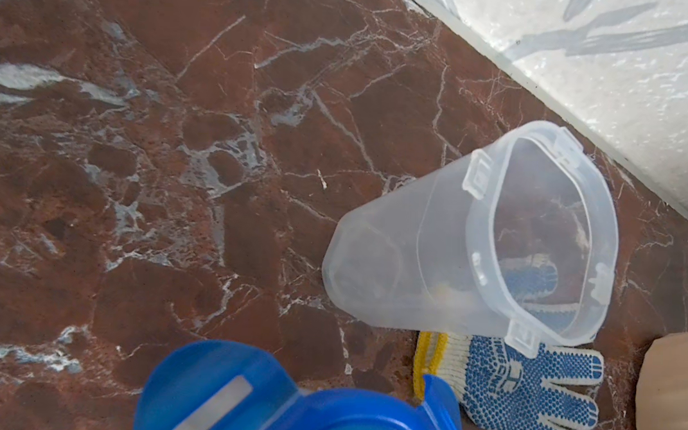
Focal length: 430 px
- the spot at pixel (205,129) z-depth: 24.7 cm.
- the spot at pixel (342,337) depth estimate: 26.4 cm.
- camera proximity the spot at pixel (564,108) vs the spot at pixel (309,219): The spot at pixel (309,219).
